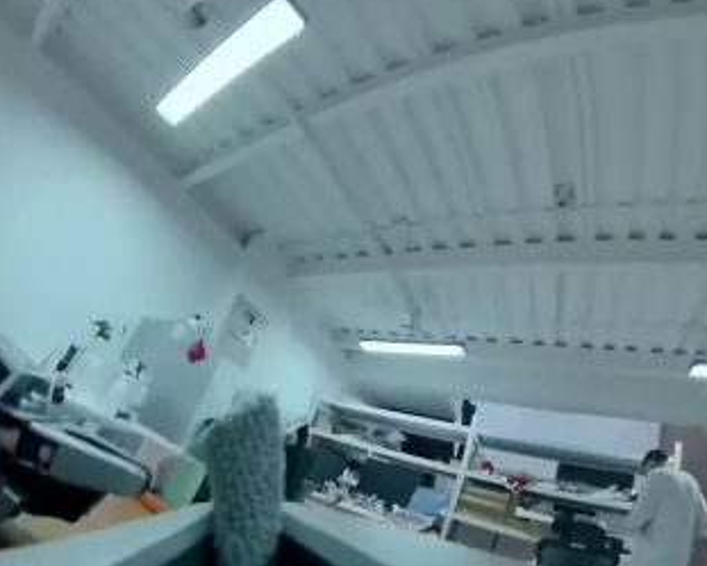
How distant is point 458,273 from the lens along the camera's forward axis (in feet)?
10.32

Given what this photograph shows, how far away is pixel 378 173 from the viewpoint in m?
2.49

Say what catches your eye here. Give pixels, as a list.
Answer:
- cloth (242, 521)

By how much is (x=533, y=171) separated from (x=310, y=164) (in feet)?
4.92

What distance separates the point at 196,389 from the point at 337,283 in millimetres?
1850

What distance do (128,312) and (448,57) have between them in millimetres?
2625

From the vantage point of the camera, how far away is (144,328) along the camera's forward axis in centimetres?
228.5

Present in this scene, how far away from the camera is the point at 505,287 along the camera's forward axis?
122.19 inches

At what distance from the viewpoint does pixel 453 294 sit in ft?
11.09

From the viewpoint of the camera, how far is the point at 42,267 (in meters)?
1.69

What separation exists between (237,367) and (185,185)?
69.30 inches

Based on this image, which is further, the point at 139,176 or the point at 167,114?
the point at 139,176

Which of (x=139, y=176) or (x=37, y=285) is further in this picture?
(x=139, y=176)

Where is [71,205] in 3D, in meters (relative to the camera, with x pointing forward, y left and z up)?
(1.899, 1.947, 0.627)

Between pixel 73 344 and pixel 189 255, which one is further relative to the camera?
pixel 189 255

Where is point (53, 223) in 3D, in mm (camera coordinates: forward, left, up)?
(1781, 2014, 485)

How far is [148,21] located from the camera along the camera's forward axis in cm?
167.1

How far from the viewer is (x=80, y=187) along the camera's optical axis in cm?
196.7
